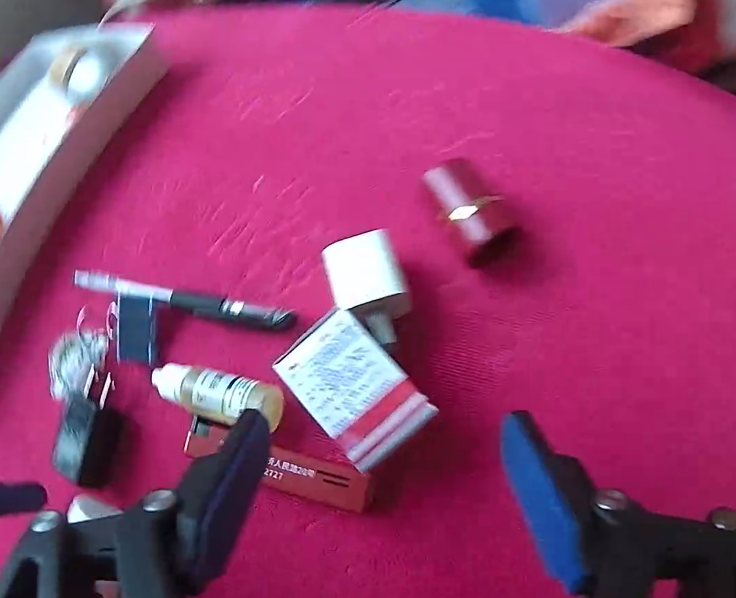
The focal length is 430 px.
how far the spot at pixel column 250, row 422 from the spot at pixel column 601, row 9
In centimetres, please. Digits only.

31.3

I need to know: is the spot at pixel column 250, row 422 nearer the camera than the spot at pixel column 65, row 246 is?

yes

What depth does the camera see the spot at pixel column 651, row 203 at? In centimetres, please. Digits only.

17.4

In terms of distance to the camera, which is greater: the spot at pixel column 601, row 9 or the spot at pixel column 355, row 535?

spot at pixel column 601, row 9

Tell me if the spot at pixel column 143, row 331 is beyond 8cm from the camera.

yes

